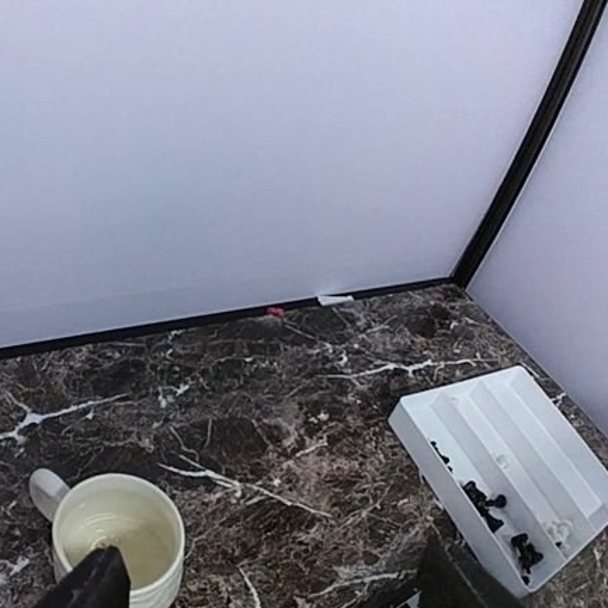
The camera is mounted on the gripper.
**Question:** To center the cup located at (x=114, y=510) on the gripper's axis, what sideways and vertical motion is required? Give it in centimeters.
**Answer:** Move the gripper 11.5 cm left and 17.9 cm down.

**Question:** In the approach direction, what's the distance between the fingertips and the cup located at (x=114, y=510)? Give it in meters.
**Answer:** Still 0.180 m.

